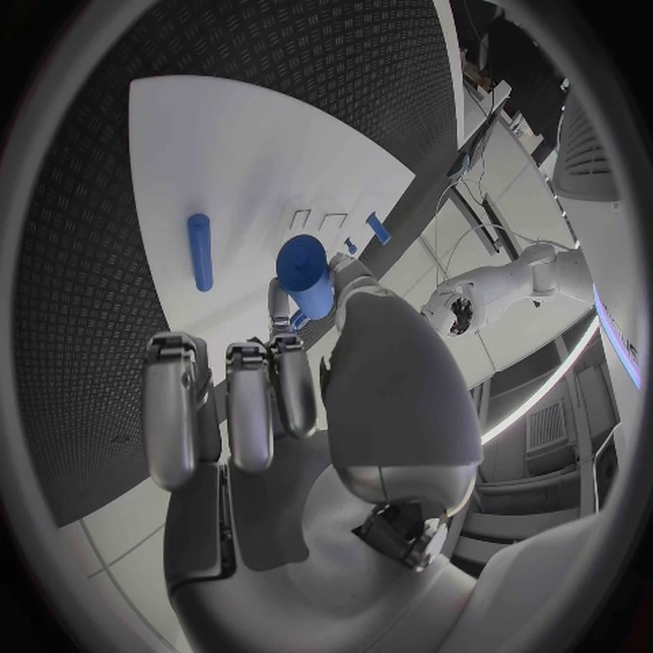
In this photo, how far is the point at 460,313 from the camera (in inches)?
12.65

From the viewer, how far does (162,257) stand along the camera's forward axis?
0.294 feet

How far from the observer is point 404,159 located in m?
0.217

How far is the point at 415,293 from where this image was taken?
4.437ft

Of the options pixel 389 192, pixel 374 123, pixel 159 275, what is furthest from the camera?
pixel 389 192

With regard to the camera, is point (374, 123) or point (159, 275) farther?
point (374, 123)

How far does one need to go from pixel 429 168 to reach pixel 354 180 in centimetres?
27.2

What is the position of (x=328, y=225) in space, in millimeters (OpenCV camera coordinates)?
(7, -83, 180)

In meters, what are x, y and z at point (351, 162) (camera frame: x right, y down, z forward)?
(0.030, -0.130, 0.155)

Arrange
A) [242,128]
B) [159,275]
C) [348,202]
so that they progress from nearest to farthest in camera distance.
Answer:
[242,128], [159,275], [348,202]

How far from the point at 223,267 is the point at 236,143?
8.6cm

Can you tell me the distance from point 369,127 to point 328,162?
0.177 feet

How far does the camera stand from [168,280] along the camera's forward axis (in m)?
0.104

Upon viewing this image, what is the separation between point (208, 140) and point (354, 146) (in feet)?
0.425

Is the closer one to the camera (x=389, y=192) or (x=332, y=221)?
(x=332, y=221)

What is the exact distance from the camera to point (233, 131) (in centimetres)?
7.1

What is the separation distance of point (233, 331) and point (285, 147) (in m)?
0.197

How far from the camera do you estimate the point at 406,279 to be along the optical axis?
4.509ft

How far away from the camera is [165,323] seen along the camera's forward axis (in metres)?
0.133

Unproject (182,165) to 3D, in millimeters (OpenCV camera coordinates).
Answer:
(-73, -67, 65)

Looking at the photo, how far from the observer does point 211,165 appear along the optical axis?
7.7 cm

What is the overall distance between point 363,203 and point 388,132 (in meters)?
0.088

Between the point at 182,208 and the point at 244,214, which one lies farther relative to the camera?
the point at 244,214
